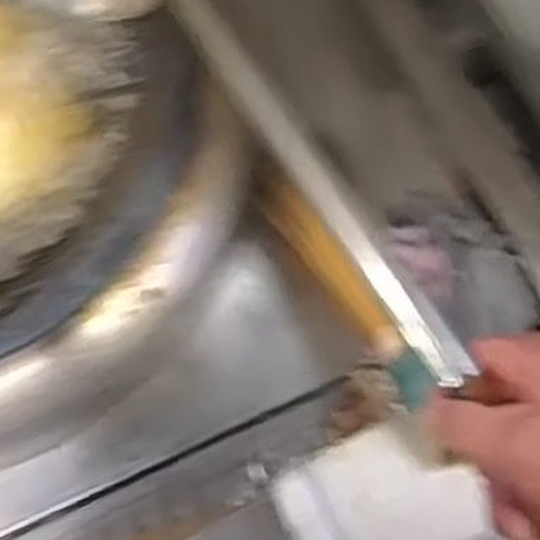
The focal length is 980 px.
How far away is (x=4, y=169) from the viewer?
0.66 metres

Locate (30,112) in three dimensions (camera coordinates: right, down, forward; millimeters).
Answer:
(-165, -108, 672)

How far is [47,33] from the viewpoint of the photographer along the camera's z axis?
0.69 metres

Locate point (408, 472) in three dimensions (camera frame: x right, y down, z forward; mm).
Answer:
(94, 137, 677)

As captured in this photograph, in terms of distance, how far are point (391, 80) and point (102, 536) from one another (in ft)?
1.45

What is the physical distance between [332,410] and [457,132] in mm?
248

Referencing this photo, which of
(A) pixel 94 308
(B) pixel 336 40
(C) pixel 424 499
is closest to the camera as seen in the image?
(C) pixel 424 499

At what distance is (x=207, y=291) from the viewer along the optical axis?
2.609ft

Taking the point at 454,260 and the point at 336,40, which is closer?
the point at 454,260

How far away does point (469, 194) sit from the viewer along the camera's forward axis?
2.597 ft

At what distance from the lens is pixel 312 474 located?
673 mm

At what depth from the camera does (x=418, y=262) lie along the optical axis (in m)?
0.76

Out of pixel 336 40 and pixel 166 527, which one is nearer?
pixel 166 527

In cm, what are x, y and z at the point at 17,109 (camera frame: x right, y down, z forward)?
(-17.3, -11.0, 67.1)

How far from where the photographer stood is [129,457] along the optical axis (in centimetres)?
78.2

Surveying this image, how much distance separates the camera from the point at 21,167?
0.66 m

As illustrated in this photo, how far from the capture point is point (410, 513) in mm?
664

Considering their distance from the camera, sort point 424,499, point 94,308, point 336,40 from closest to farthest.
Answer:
point 424,499
point 94,308
point 336,40

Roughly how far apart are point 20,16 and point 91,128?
104mm

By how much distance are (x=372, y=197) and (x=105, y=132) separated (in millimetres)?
298

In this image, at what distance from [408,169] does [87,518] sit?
39.5 centimetres

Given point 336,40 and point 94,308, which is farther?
point 336,40

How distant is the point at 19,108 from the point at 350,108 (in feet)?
1.03
